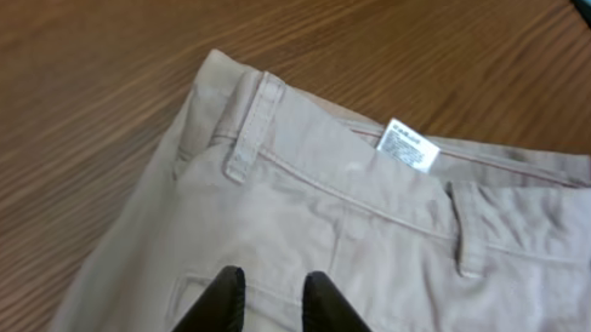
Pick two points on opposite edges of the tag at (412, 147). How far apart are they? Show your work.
Actual size ≈ 3.6 cm
Endpoints: (383, 133), (434, 158)
Size in the image = √((434 - 383)² + (158 - 133)²) = 57 px
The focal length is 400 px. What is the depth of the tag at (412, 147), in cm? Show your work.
Distance = focal length · actual size / size in the image = 400 · 3.6 / 57 = 25.3 cm
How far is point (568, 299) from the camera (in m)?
0.20
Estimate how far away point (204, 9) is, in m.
0.26
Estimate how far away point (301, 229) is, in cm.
19.2
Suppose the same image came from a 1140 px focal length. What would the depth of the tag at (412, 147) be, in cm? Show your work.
Distance = focal length · actual size / size in the image = 1140 · 3.6 / 57 = 72.0 cm
